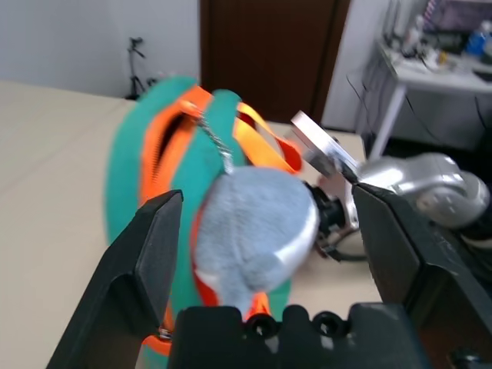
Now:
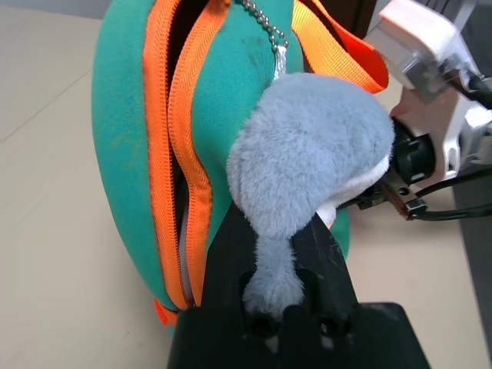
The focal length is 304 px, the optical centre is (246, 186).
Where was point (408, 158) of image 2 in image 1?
[325, 214]
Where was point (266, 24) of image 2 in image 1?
[209, 132]
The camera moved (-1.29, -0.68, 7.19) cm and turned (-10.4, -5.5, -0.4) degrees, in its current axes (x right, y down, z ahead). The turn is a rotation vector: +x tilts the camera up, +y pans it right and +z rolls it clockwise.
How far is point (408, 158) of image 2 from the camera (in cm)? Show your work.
In image 1: (325, 214)
Lens distortion: small
Corrected for the turn = (325, 214) rotated by (10.4, 5.5, 0.4) degrees = (357, 159)
Parallax in x = 357 - 408 = -51 px
Pixels from centre = 357 - 246 = 111 px
Depth = (focal length * move right - pixels from centre * move ahead) / parallax = (304 * (-1.29) - 111 * 7.19) / (-51) = (-392.16 - 798.09) / (-51) = -1190.25 / (-51) = 23.3 cm
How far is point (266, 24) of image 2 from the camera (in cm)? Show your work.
In image 1: (209, 132)
Lens distortion: small
Corrected for the turn = (209, 132) rotated by (10.4, 5.5, 0.4) degrees = (238, 73)
Parallax in y = 73 - 24 = 49 px
Pixels from centre = 73 - 186 = -113 px
Depth = (focal length * move down - pixels from centre * move ahead) / parallax = (304 * (-0.68) - (-113) * 7.19) / 49 = (-206.72 - (-812.47)) / 49 = 605.75 / 49 = 12.4 cm
